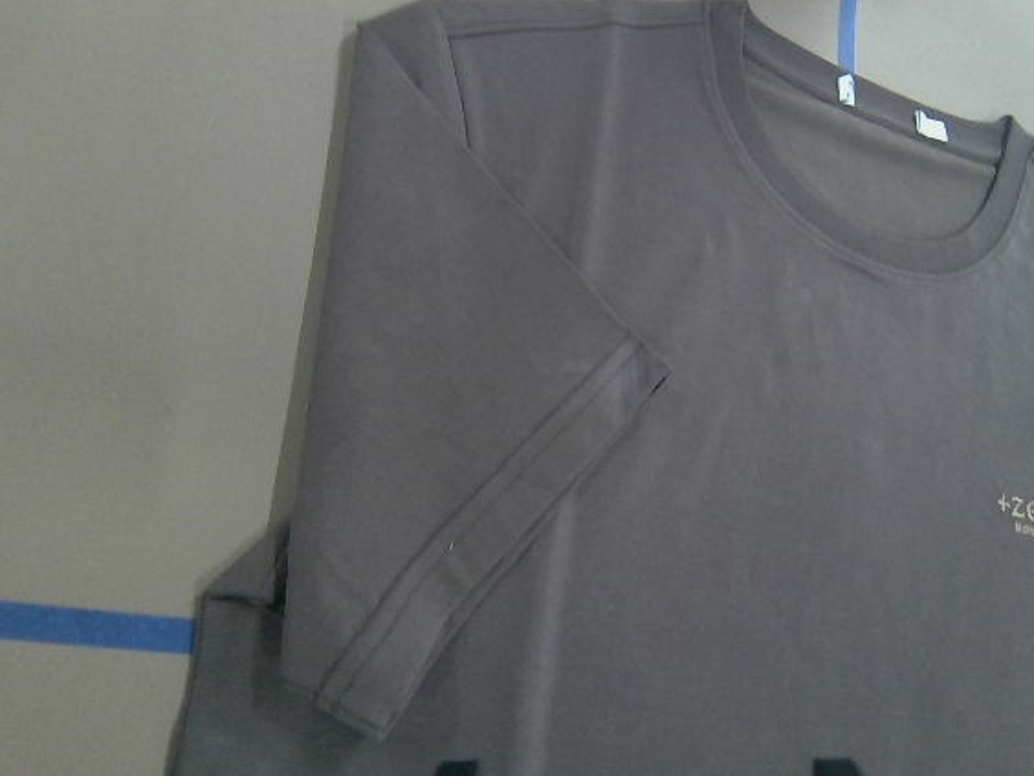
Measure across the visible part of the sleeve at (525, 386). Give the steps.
Physical span ≈ 12.3 cm
Edge pixels: (317, 358), (644, 402)
Span in pixels = sqrt((644 - 317)^2 + (402 - 358)^2) = 330 px
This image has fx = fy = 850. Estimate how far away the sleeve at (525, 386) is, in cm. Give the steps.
Distance = focal length * physical span / span in pixels = 850 * 12.3 / 330 = 31.7 cm
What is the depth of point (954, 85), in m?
0.461
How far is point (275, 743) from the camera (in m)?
0.256
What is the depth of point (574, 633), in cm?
30.0
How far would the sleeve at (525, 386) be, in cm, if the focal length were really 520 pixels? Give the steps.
Distance = focal length * physical span / span in pixels = 520 * 12.3 / 330 = 19.4 cm
